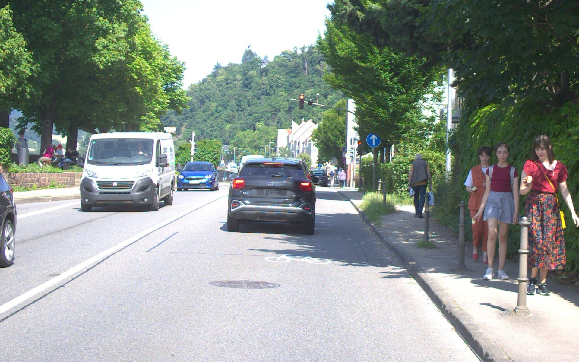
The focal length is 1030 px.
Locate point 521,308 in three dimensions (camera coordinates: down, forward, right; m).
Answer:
(1.24, 9.83, 2.23)

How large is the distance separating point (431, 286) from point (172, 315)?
4.03 meters

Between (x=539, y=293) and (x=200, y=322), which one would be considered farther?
(x=539, y=293)

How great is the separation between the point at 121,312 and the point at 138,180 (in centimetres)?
1787

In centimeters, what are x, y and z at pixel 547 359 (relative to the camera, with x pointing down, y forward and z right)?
(131, 745, 188)

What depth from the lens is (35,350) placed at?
7.78 meters

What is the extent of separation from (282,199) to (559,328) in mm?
11623

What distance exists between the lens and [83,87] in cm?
6225

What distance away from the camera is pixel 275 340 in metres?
8.54

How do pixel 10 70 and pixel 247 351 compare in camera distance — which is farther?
pixel 10 70

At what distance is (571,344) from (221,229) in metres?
13.0

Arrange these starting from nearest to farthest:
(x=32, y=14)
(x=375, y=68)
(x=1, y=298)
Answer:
(x=1, y=298) < (x=375, y=68) < (x=32, y=14)

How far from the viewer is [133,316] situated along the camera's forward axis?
31.5ft

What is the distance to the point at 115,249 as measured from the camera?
51.6 feet

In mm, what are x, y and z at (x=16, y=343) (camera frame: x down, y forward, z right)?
(1271, 7941, -2085)

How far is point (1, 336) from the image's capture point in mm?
8218

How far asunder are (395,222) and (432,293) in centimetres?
1166

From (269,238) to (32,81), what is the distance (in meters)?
30.9

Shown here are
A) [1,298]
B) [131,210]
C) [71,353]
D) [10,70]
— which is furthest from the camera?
[10,70]

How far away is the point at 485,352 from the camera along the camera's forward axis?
816 centimetres

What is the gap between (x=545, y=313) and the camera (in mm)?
9615

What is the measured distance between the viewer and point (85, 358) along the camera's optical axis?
7543 millimetres

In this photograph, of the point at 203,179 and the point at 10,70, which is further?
the point at 203,179
